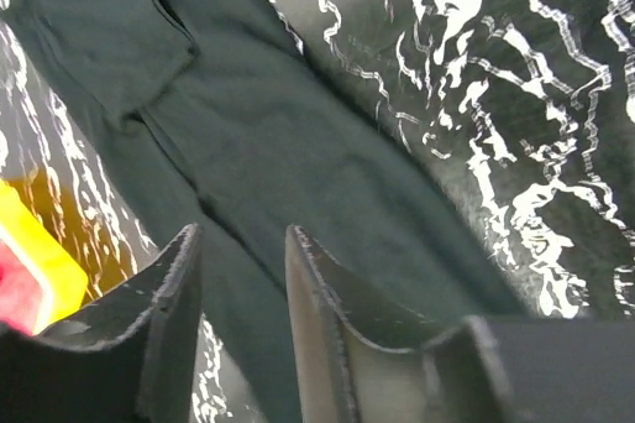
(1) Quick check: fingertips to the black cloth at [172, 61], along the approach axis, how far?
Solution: approx. 30.3 centimeters
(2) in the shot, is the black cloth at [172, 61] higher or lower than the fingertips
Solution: higher
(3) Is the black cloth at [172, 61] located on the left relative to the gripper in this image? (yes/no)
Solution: yes
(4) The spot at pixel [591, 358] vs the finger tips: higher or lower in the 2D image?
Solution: lower
